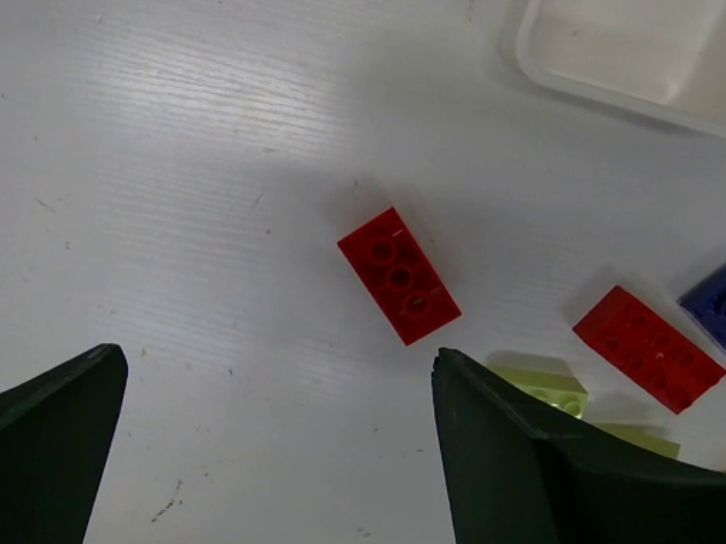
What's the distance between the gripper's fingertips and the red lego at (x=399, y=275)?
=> About 5.4 inches.
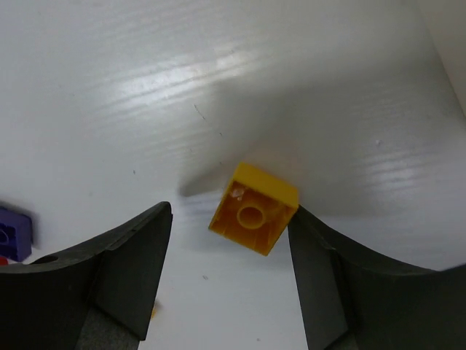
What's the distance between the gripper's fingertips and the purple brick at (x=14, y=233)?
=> About 5.5 inches.
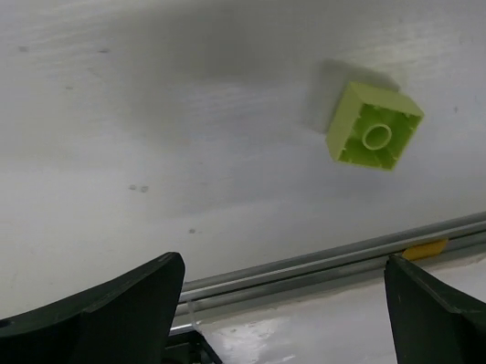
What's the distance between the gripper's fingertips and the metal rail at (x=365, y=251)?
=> About 4.6 inches.
